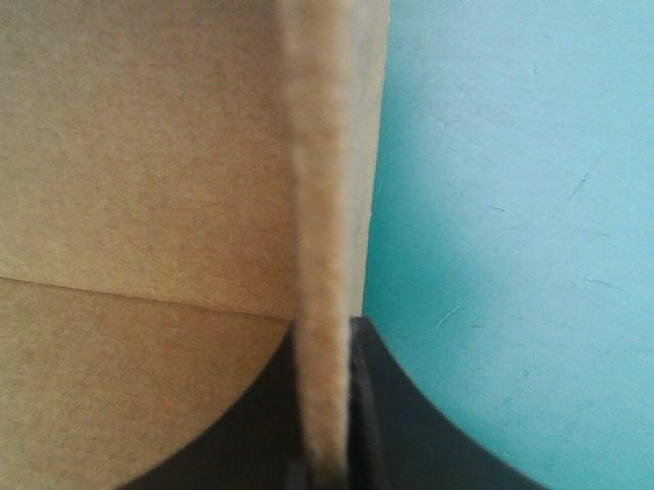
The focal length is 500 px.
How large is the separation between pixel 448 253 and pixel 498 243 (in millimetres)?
22

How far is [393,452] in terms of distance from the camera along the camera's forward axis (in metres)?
0.068

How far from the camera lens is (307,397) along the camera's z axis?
0.283 feet

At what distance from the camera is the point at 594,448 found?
0.228 meters

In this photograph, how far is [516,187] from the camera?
0.227m

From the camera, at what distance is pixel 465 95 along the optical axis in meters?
0.227

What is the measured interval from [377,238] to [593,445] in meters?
0.133

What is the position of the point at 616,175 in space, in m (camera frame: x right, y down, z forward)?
(0.128, -0.020, 0.224)

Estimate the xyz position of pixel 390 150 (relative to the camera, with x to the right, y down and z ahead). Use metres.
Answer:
(0.030, -0.033, 0.236)

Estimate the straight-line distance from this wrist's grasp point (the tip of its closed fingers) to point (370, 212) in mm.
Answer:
121

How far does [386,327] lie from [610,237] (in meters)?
0.107

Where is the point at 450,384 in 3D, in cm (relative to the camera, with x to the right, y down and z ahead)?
(5.8, 7.6, 23.6)

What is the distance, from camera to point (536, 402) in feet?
0.749

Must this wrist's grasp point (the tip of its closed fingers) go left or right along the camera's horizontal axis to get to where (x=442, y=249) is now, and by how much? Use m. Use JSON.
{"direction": "right", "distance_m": 0.053}

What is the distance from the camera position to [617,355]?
22.6cm

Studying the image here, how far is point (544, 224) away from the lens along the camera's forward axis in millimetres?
226

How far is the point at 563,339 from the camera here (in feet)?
0.745

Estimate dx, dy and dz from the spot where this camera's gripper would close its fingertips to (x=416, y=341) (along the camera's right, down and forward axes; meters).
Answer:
(0.041, 0.025, 0.116)

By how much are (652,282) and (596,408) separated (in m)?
0.062

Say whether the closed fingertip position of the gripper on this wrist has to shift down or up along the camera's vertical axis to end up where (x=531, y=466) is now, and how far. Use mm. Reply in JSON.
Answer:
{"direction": "down", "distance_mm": 80}

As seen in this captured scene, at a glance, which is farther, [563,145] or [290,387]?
[563,145]

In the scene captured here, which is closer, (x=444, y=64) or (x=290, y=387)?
(x=290, y=387)

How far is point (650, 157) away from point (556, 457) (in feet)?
0.461

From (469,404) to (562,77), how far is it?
0.154 m
